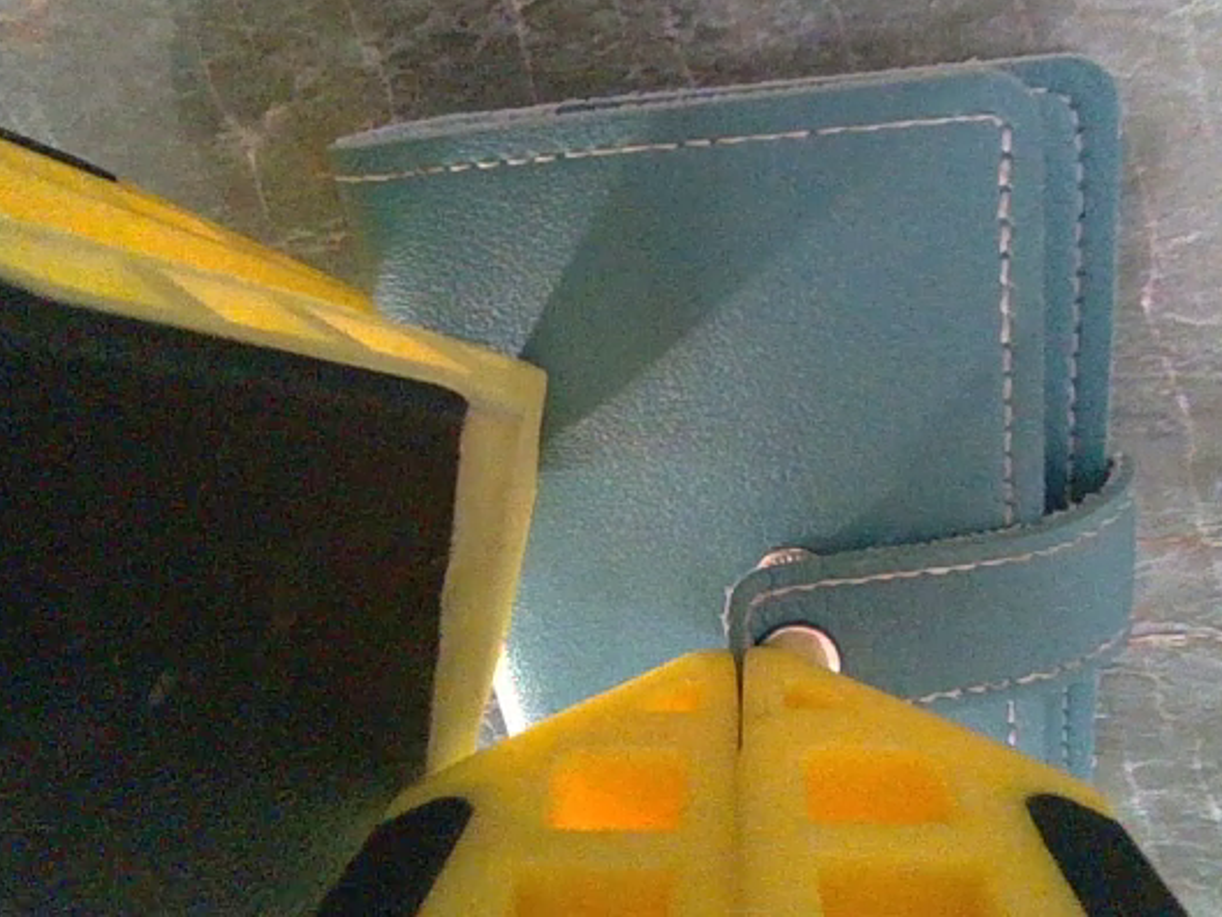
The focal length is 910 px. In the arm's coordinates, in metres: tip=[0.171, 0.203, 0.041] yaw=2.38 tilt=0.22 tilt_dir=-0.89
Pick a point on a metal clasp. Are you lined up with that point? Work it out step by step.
Metal clasp: at (799, 642)
Where the gripper would land: (762, 638)
Error right in the image ≈ 0.005 m
Error up in the image ≈ 0.005 m
Image right, in the arm's axes = (cos(yaw), sin(yaw)) = (cos(2.38), sin(2.38)) = (-0.724, 0.690)
Image up, in the arm's axes = (-sin(yaw), cos(yaw)) = (-0.690, -0.724)
Move = error right × image right + error up × image up = 0.005 × (-0.724, 0.690) + 0.005 × (-0.690, -0.724) = (-0.007, 0.000) m
New position = tip + move = (0.171, 0.203) + (-0.007, 0.000) = (0.164, 0.203) m
Distance to move = √((-0.007)² + 0.000²) = 0.007 m
Lined up (within 0.02 m)? 0.007 < 0.02, so yes
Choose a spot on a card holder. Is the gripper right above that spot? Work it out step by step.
Card holder: at (783, 316)
Where the gripper would land: (762, 638)
Error right in the image ≈ 0.001 m
Error up in the image ≈ 0.038 m
Image right, in the arm's axes = (cos(yaw), sin(yaw)) = (cos(2.38), sin(2.38)) = (-0.724, 0.690)
Image up, in the arm's axes = (-sin(yaw), cos(yaw)) = (-0.690, -0.724)
Move = error right × image right + error up × image up = 0.001 × (-0.724, 0.690) + 0.038 × (-0.690, -0.724) = (-0.027, -0.027) m
New position = tip + move = (0.171, 0.203) + (-0.027, -0.027) = (0.144, 0.176) m
Distance to move = √((-0.027)² + (-0.027)²) = 0.038 m
Lined up (within 0.02 m)? 0.038 ≥ 0.02, so no
